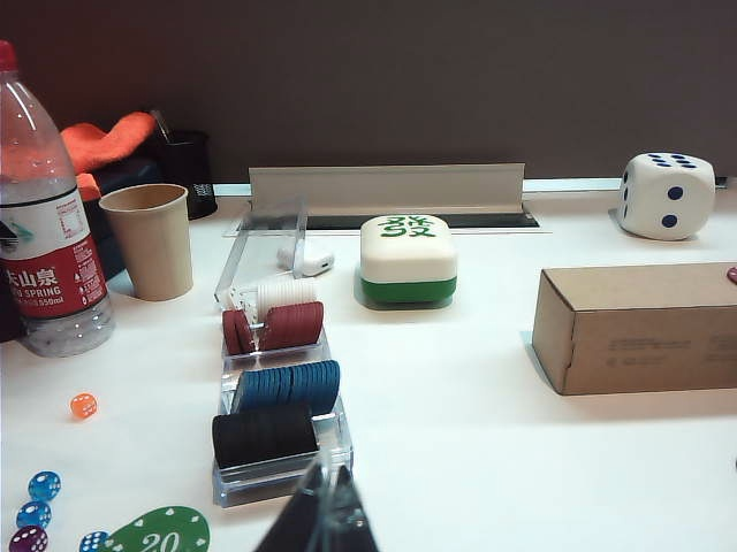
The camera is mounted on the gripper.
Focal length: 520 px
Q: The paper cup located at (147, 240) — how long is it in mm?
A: 109
